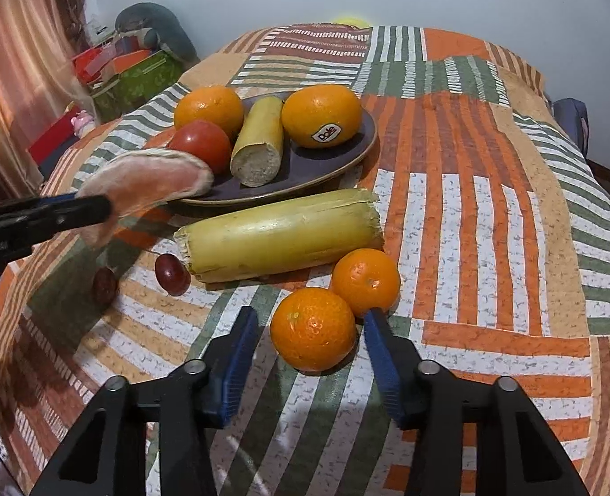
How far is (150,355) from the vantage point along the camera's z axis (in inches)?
5.01

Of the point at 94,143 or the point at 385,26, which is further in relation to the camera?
the point at 385,26

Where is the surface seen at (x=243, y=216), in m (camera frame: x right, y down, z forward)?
(-0.032, -0.016, 0.140)

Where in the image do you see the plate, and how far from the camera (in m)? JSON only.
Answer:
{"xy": [361, 148], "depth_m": 0.187}

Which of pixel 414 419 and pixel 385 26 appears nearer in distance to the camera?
pixel 414 419

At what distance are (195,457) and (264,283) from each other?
109 millimetres

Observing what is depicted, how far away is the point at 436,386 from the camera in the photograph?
65mm

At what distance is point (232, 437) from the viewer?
10.1 cm

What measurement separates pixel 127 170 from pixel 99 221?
36 millimetres

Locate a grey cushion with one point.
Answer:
(156, 27)

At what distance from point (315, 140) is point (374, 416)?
175 mm

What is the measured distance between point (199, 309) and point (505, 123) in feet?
1.131

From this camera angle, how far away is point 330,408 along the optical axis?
107 millimetres

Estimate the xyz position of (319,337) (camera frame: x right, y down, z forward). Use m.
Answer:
(0.006, 0.036, 0.106)

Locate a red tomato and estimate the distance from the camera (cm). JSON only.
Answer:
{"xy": [201, 142], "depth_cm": 17.7}

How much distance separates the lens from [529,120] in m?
0.232

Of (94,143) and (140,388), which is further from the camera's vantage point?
(94,143)

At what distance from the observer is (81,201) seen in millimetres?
118

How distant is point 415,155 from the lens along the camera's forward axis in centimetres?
19.4

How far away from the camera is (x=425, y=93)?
0.284 m

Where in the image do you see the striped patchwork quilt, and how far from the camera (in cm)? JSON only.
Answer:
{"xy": [495, 219], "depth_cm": 14.7}
